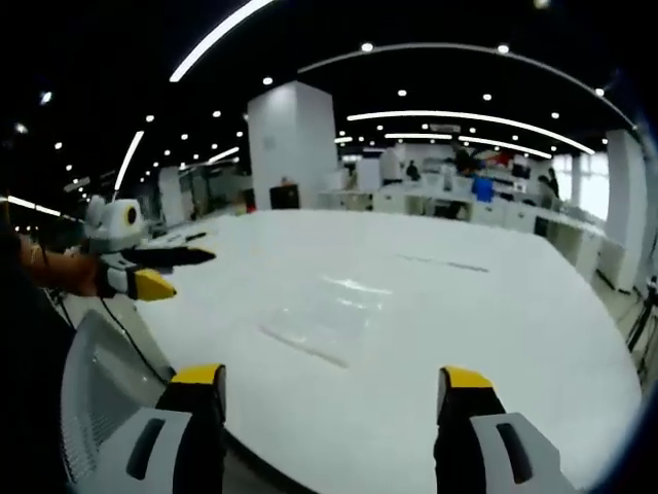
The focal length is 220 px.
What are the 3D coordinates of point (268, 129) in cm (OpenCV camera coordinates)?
(-77.3, -168.4, 232.8)

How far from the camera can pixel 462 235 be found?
789mm

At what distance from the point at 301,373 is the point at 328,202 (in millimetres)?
2831

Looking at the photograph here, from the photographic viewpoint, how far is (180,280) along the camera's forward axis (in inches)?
21.47

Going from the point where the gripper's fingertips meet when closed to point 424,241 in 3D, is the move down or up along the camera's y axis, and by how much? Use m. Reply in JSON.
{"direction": "up", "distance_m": 0.128}

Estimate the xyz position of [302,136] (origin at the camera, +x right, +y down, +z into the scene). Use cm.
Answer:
(-32.9, -153.7, 234.8)

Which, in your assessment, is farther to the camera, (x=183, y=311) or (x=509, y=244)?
(x=509, y=244)

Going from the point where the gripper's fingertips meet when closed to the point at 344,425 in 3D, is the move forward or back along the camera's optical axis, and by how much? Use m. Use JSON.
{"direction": "forward", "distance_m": 0.061}

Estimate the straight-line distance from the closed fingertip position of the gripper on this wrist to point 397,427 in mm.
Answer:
149

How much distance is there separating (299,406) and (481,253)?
69.5 centimetres

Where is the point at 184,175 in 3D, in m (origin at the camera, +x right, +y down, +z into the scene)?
(-2.978, -1.768, 3.496)

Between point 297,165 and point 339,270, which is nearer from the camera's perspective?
point 339,270

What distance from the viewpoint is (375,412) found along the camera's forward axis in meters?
0.202

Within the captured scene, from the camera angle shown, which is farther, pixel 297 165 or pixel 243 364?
pixel 297 165

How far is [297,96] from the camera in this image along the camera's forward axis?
2.053m

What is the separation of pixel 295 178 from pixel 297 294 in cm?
230.9

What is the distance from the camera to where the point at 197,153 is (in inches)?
150.74

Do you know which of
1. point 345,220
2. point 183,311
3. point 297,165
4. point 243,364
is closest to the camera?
point 243,364

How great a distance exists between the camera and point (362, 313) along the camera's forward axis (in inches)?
15.12

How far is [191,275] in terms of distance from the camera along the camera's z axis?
57.5 centimetres

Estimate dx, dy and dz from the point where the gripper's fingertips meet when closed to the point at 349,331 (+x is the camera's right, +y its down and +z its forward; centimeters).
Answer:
(2.0, 5.9, 21.4)

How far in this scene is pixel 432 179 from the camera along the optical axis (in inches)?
80.54

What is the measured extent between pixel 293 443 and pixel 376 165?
2.490 m

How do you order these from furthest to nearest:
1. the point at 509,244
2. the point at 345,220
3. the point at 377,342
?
the point at 345,220 → the point at 509,244 → the point at 377,342

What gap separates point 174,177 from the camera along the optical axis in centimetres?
338.4

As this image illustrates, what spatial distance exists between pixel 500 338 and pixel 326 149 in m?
3.039

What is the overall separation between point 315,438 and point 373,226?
2.881 feet
